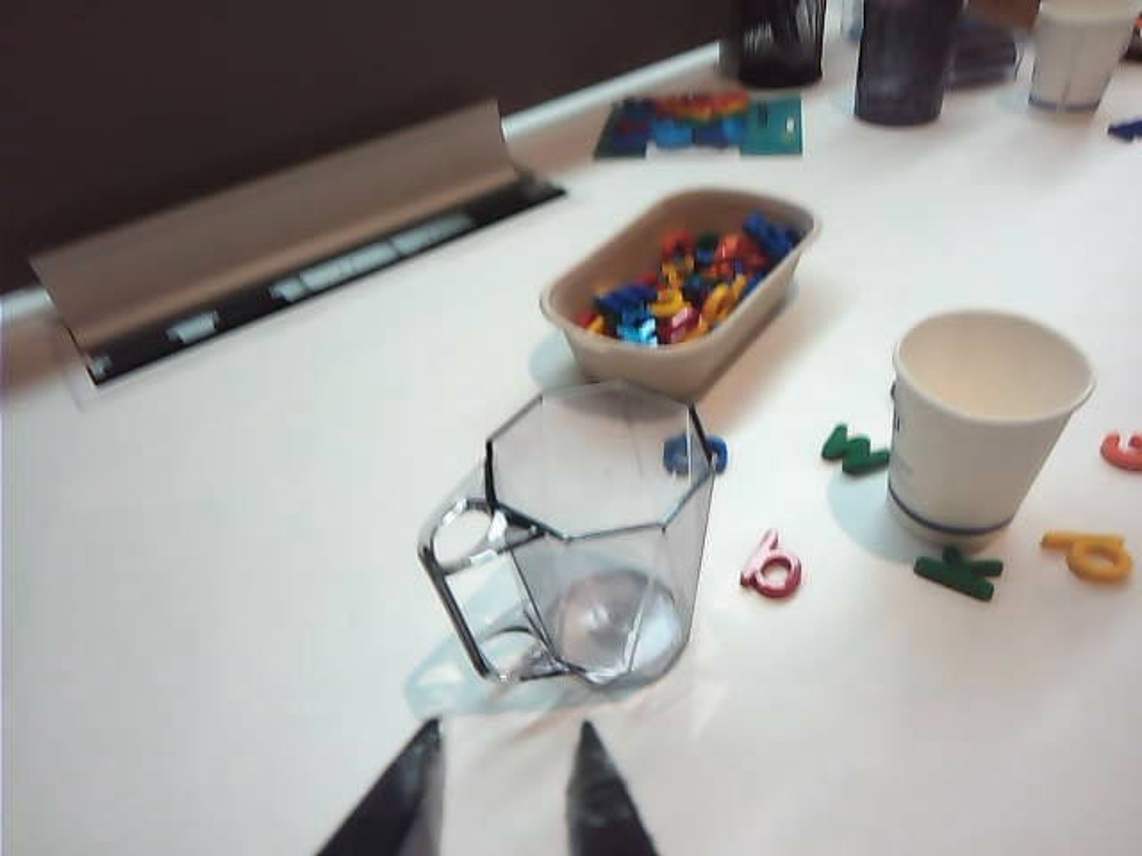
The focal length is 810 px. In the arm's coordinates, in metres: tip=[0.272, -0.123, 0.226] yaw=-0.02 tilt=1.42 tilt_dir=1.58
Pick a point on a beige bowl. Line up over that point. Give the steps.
Beige bowl: at (680, 370)
Where the gripper would land: below the image
Offset right in the image ≈ 0.031 m
Offset up in the image ≈ 0.305 m
Image right, in the arm's axes = (cos(yaw), sin(yaw)) = (cos(-0.02), sin(-0.02)) = (1.000, -0.020)
Image up, in the arm's axes = (-sin(yaw), cos(yaw)) = (0.020, 1.000)
Move = offset right × image right + offset up × image up = 0.031 × (1.000, -0.020) + 0.305 × (0.020, 1.000) = (0.037, 0.304) m
Goal = tip + move = (0.272, -0.123) + (0.037, 0.304) = (0.309, 0.181) m
Distance to move = √(0.037² + 0.304²) = 0.306 m
Lined up before the move (within 0.02 m)? 0.306 ≥ 0.02, so no
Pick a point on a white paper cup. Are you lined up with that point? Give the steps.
White paper cup: at (989, 391)
Where the gripper would land: below the image
Offset right in the image ≈ 0.163 m
Offset up in the image ≈ 0.245 m
Image right, in the arm's axes = (cos(yaw), sin(yaw)) = (cos(-0.02), sin(-0.02)) = (1.000, -0.020)
Image up, in the arm's axes = (-sin(yaw), cos(yaw)) = (0.020, 1.000)
Move = offset right × image right + offset up × image up = 0.163 × (1.000, -0.020) + 0.245 × (0.020, 1.000) = (0.168, 0.242) m
Goal = tip + move = (0.272, -0.123) + (0.168, 0.242) = (0.440, 0.119) m
Distance to move = √(0.168² + 0.242²) = 0.295 m
Lined up (within 0.02 m)? 0.295 ≥ 0.02, so no
